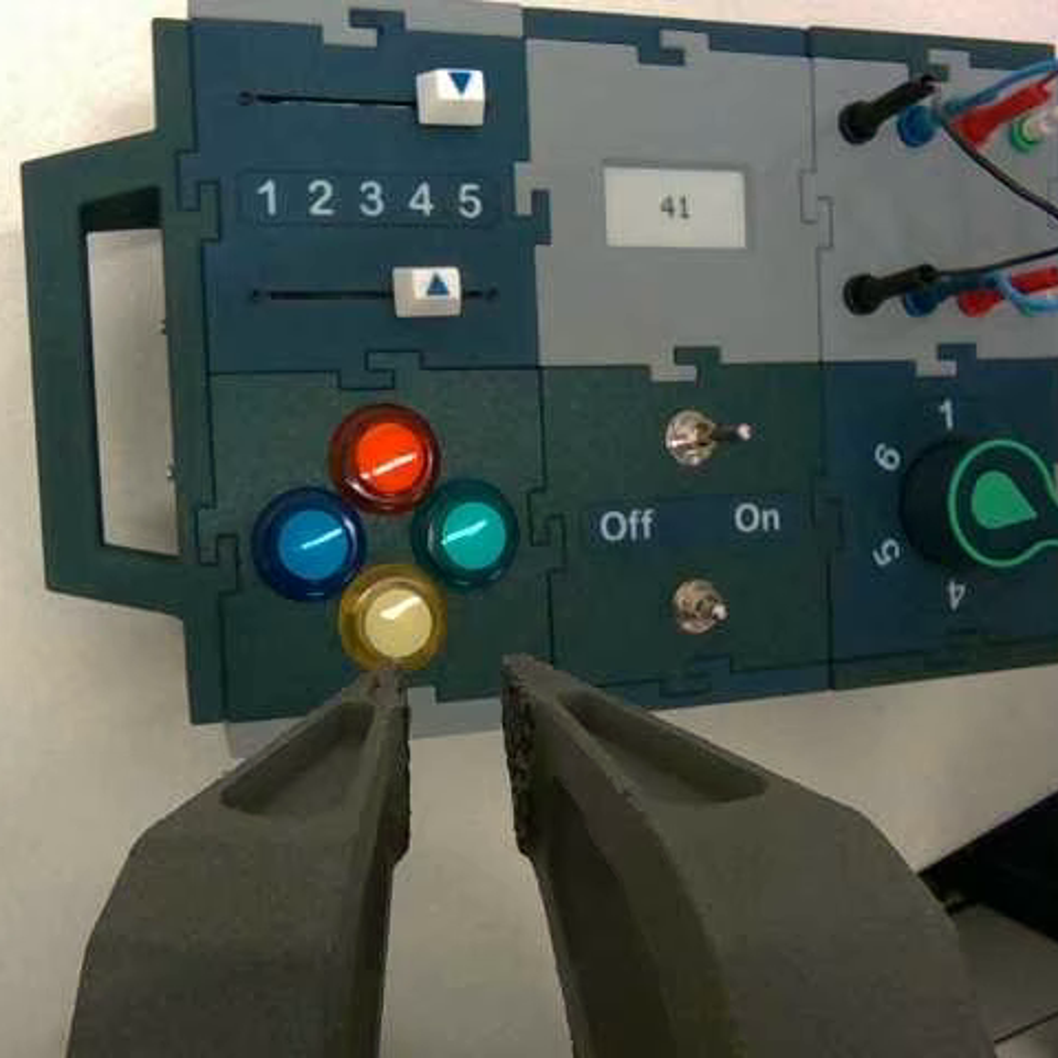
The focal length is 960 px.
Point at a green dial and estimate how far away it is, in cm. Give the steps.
Pixel: (988, 516)
Edges: (1002, 439), (1002, 567)
Apparent size = 567 − 439 = 128 px
Physical size ≈ 4.2 cm
Depth = focal length × physical size ÷ apparent size = 960 × 4.2 ÷ 128 = 31.5 cm
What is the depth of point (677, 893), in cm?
7.7
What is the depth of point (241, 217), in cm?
27.2
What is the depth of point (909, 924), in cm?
7.0
